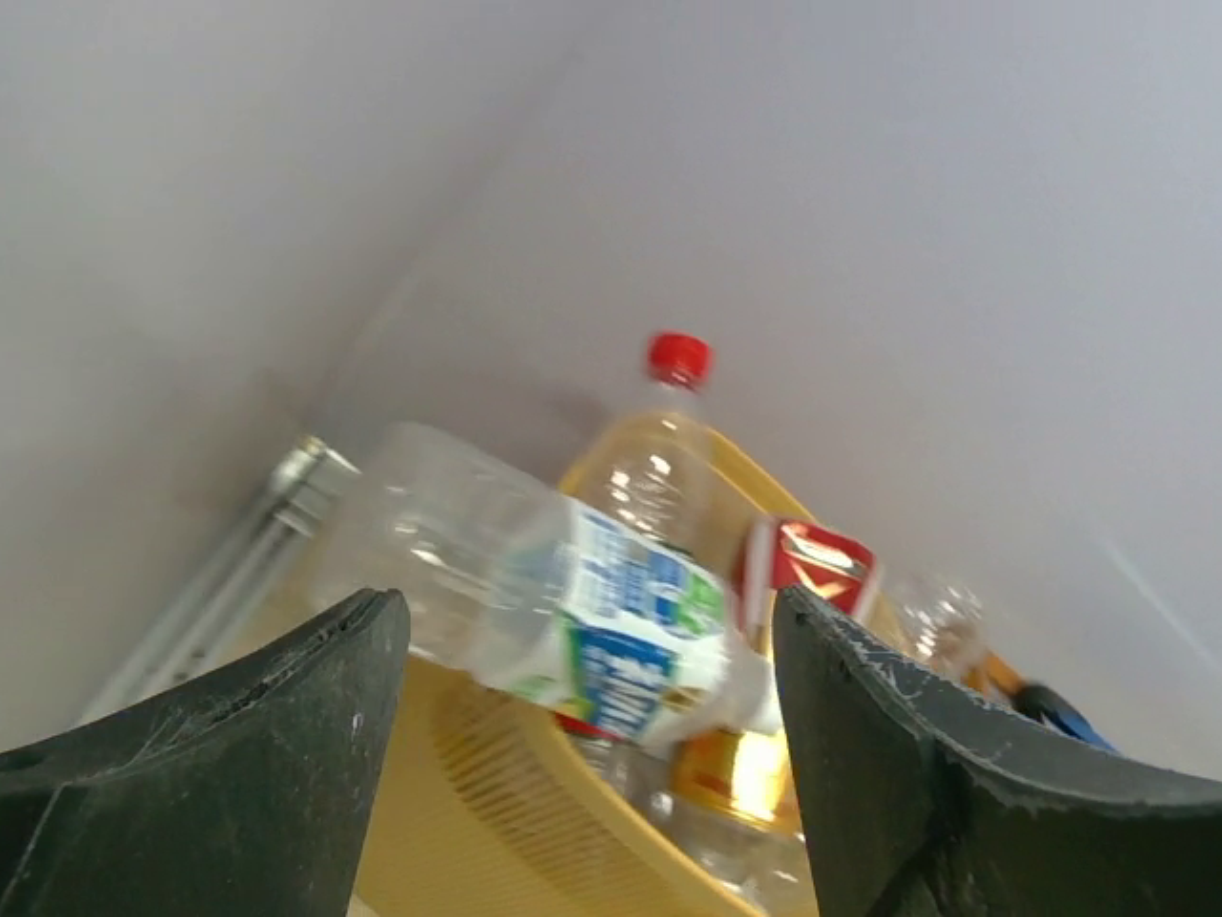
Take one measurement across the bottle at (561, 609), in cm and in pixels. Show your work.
Physical size ~ 7.0 cm
Endpoints: (520, 694), (607, 516)
Apparent size = sqrt((607 - 520)**2 + (694 - 516)**2) = 198 px
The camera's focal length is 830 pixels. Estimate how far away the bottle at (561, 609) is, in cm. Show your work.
Distance from the camera = focal length * physical size / apparent size = 830 * 7.0 / 198 = 29.3 cm
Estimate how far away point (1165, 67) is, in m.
0.390
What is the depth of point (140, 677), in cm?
52.1
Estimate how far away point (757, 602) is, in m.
0.382
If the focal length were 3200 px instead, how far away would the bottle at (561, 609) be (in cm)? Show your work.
Distance from the camera = focal length * physical size / apparent size = 3200 * 7.0 / 198 = 113.1 cm
